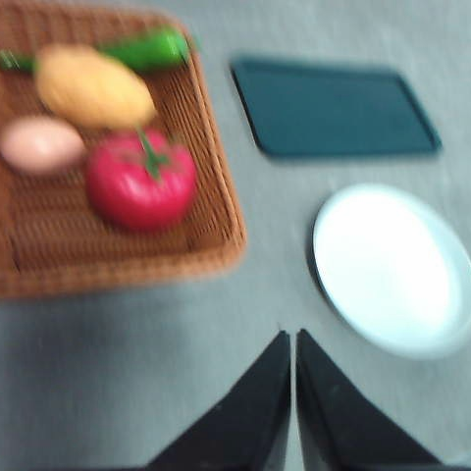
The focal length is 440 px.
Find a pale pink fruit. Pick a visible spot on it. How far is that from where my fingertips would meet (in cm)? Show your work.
Where the fingertips would meet: pixel (297, 343), depth ≈ 12.3 cm
Pale pink fruit: pixel (40, 146), depth ≈ 34.6 cm
Forward = object depth - fingertip depth = 34.6 - 12.3 = 22.3 cm
Right of the fingertips ≈ -19.7 cm
Down from the fingertips ≈ -9.9 cm
Total distance = √(forward² + right² + down²) = √(22.3² + (-19.7)² + (-9.9)²) = 31.4 cm
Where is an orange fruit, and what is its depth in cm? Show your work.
Location: (93, 87)
Edges: (77, 124), (109, 57)
Span in the image = √((109 - 77)² + (124 - 57)²) = 74 px
Physical span ≈ 6.4 cm
Depth = focal length × physical span / span in the image = 440 × 6.4 / 74 = 38.1 cm
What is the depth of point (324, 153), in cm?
51.9
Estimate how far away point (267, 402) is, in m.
0.085
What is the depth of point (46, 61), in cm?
36.8
